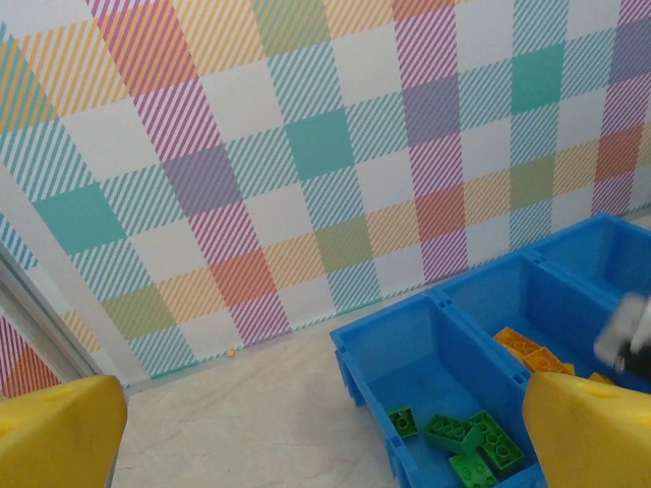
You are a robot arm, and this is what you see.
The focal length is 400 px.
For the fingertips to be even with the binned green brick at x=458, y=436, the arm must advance 23.3 cm.
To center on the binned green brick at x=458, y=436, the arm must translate right.
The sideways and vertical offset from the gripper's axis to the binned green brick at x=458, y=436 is 15.3 cm right and 31.1 cm down.
